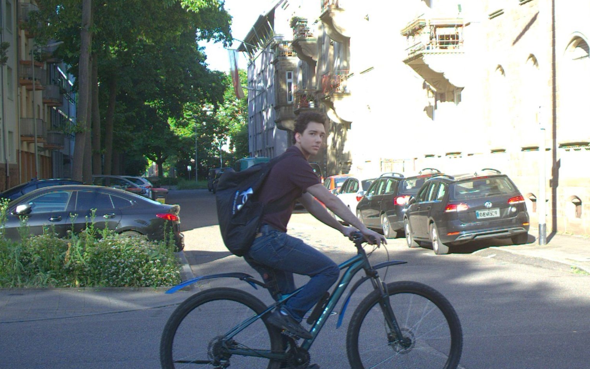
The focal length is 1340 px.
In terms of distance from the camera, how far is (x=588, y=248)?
77.0ft

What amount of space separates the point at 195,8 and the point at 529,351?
94.8ft

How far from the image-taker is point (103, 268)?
18.3m

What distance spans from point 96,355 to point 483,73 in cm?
2585

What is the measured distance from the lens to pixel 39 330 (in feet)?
41.8

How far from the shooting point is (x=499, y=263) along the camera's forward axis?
22.4 m

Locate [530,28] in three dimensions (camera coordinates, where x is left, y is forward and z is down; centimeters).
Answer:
(-559, 3154, -367)

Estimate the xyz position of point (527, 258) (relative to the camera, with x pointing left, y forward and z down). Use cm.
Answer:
(-391, 2244, 124)

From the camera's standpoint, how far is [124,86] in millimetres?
72836

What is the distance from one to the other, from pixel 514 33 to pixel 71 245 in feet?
56.3

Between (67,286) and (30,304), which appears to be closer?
(30,304)

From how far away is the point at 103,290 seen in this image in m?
17.9

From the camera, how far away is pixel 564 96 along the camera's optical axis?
1110 inches

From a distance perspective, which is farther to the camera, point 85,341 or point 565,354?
point 85,341

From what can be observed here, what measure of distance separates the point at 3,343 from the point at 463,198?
13690mm

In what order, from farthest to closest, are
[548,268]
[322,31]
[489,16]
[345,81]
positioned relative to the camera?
[322,31], [345,81], [489,16], [548,268]

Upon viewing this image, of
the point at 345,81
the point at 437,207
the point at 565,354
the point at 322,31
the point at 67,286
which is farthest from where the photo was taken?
the point at 322,31

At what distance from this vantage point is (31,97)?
63.0 meters

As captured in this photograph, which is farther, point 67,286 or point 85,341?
point 67,286

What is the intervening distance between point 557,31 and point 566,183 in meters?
3.30

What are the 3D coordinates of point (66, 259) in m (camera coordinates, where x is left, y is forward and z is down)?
(3.15, 18.43, 1.02)

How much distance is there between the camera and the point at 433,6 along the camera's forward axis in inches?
1679

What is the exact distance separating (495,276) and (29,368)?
10.3 m
